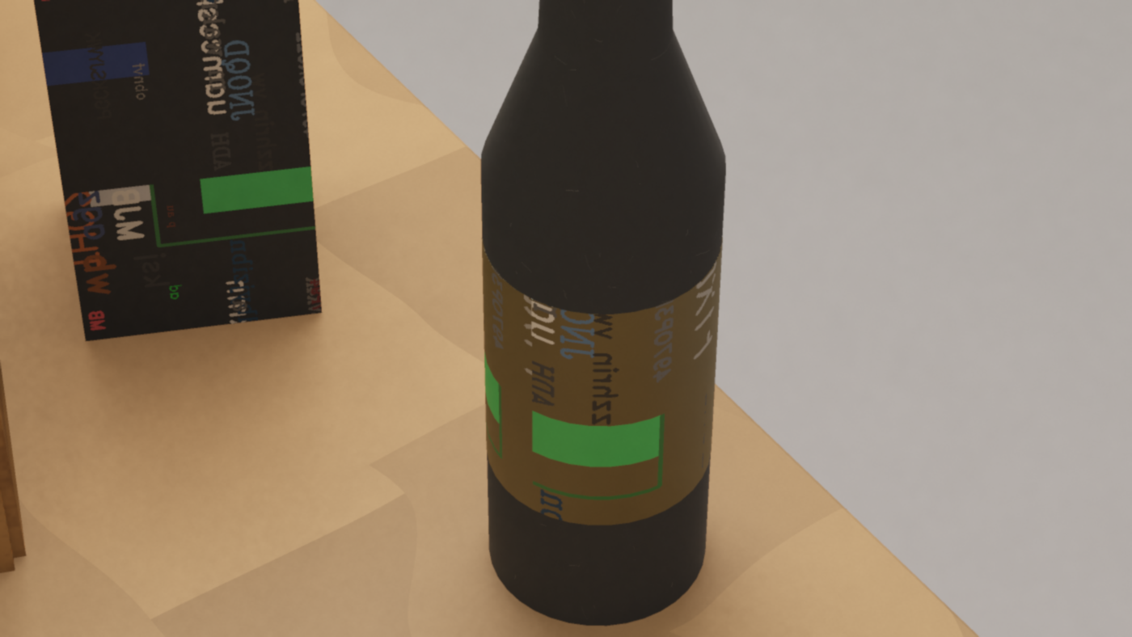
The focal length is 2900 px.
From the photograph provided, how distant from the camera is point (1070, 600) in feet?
5.481

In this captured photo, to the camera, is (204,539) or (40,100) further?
(40,100)

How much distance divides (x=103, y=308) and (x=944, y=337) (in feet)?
3.440

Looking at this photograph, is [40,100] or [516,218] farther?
[40,100]

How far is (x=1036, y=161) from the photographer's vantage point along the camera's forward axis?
77.01 inches

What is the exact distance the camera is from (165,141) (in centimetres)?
81.3

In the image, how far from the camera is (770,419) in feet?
5.827

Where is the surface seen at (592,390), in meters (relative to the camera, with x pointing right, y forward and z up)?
(0.007, 0.718, -0.018)

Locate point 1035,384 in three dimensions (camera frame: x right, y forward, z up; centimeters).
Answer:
(29.1, 180.0, -4.1)

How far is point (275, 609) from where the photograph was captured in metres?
0.784

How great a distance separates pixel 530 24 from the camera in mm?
2064

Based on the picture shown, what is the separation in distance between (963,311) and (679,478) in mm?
1119

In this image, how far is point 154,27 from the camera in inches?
30.93

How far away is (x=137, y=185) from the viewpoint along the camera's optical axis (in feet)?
2.696

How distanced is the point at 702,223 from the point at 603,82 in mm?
48

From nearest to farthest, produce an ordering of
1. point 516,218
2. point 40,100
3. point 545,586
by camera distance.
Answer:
1. point 516,218
2. point 545,586
3. point 40,100

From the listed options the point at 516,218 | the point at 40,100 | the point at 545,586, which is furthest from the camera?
the point at 40,100

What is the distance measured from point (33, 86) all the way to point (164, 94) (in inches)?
6.27

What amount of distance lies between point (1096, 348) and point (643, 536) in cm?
111.0

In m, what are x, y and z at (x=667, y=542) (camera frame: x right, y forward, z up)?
(0.027, 0.766, -0.059)

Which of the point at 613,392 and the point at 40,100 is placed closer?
the point at 613,392

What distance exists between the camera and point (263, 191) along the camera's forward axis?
2.729ft

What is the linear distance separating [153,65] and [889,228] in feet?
3.800
